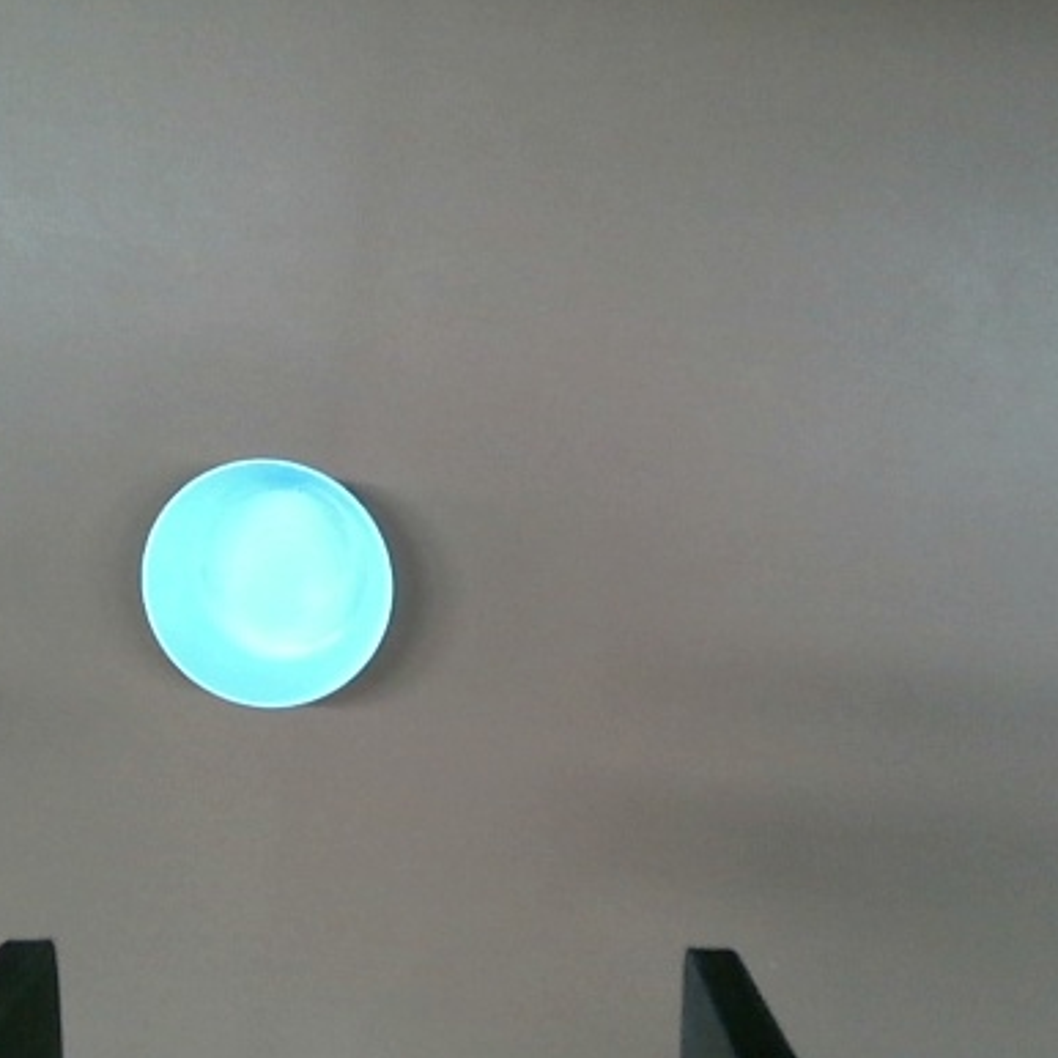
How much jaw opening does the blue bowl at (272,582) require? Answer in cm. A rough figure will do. about 12 centimeters
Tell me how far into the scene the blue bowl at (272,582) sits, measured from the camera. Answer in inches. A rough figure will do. about 21 inches
